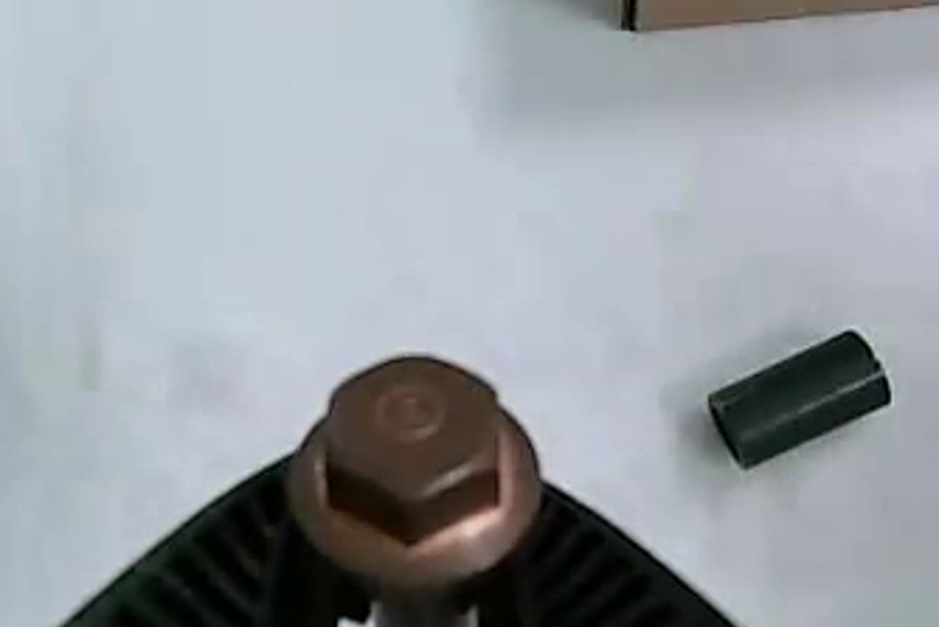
Would you mind estimating how wide the loose sleeve is? I need it in inches. Just the number.
0.7
how far away is the loose sleeve near [799, 403] from the bolt near [414, 555]
I need it in inches. Just the number.
6.6
In this picture, how far from the camera is the bolt? I need it in inches. Just the number.
4.4
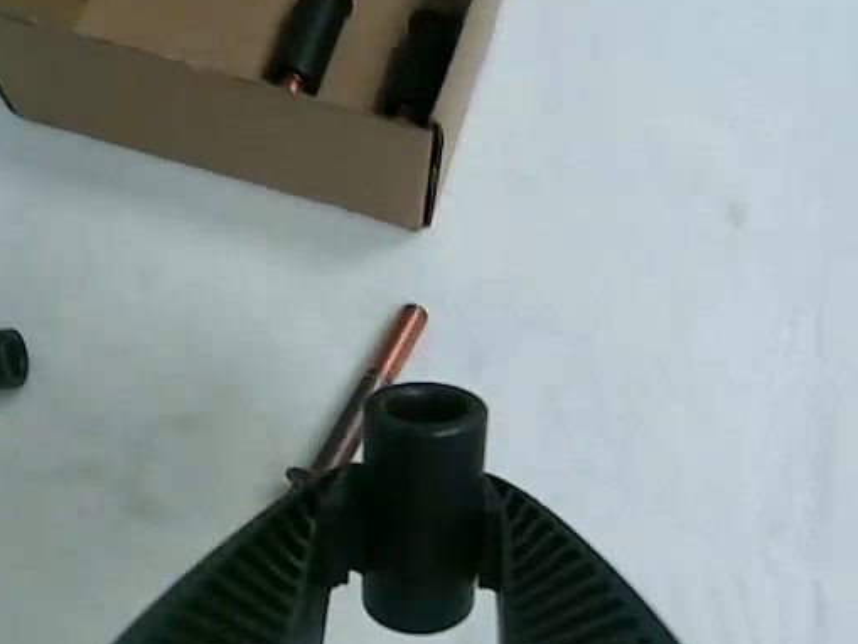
Would you mind estimating how wide the sleeve is? I need it in inches. Just the number.
0.8
In this picture, how far from the camera is the sleeve? I need it in inches. Just the number.
4.8
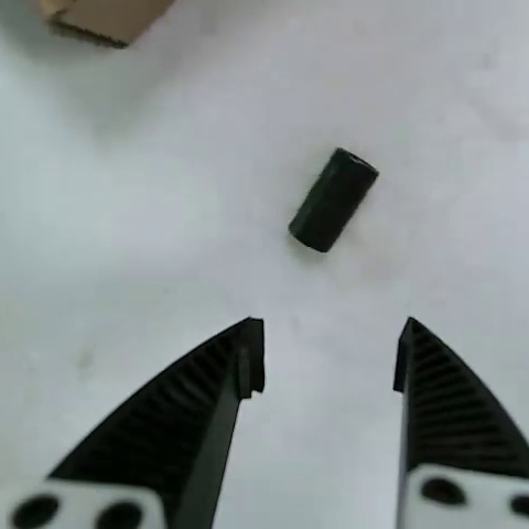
Would you mind estimating how wide the black sleeve is? I need it in inches. Just the number.
0.7
In this picture, how far from the camera is the black sleeve? I need it in inches. Just the number.
7.0
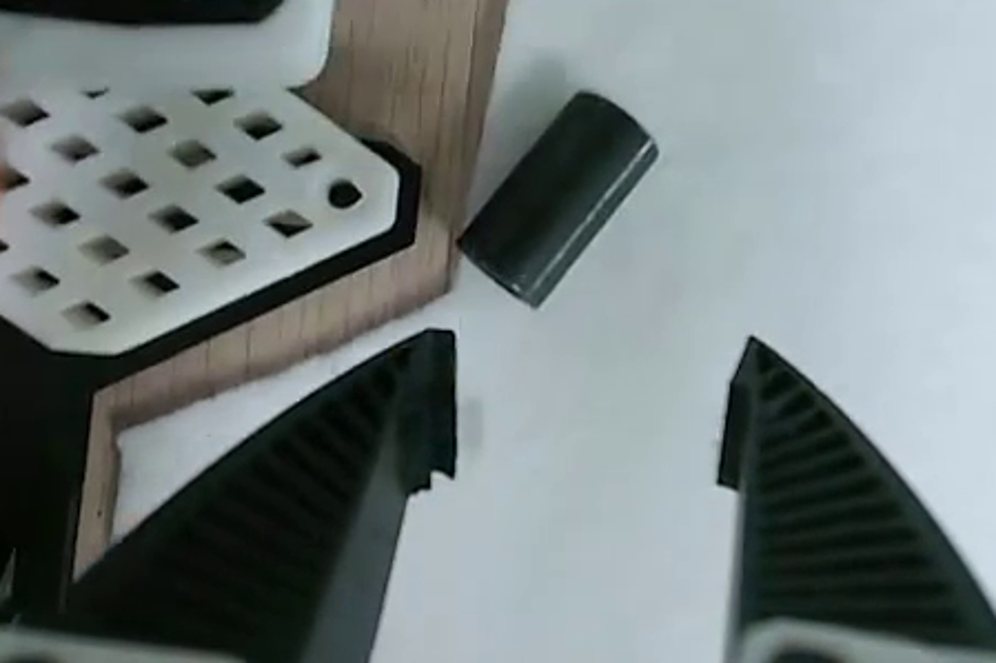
In this picture, how far from the camera is the sleeve? I need it in inches. Just the number.
6.4
